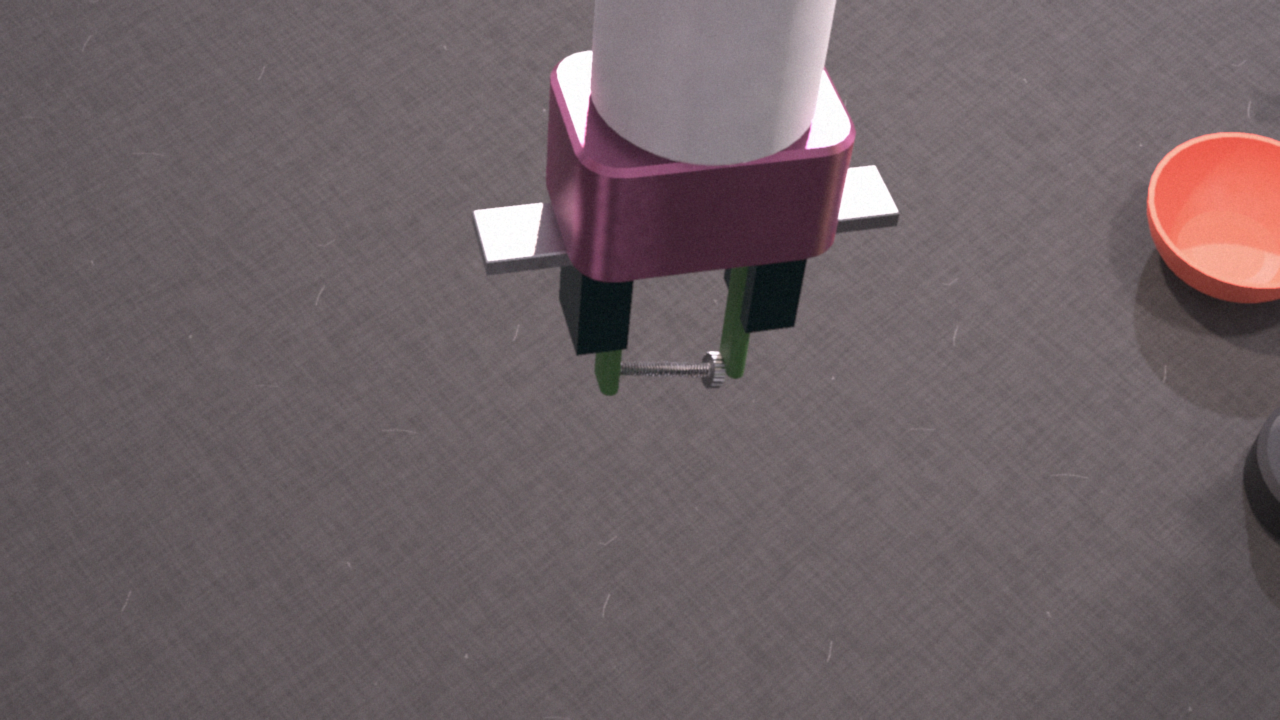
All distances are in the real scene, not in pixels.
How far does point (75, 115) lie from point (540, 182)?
11.42 inches

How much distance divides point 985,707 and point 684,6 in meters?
0.544

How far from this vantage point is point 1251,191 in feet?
3.479

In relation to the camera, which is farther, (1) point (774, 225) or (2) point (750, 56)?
(1) point (774, 225)

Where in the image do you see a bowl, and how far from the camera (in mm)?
(1220,215), 1063 mm

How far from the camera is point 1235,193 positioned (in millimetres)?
1063

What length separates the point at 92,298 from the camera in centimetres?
104.2

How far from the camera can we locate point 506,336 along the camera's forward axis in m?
1.026

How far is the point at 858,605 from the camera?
0.935 meters

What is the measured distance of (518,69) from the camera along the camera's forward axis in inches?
44.65

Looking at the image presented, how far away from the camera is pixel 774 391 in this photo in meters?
1.005

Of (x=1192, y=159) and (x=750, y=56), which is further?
(x=1192, y=159)

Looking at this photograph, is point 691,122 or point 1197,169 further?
point 1197,169

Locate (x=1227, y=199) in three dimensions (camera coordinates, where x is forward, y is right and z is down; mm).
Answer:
(1064, 341, -93)

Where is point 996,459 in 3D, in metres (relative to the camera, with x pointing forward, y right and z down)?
(0.981, 0.191, 0.053)

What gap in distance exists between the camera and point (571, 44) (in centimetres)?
114.5

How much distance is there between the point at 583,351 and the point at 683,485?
42.4 cm

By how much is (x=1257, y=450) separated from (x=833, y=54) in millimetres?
364
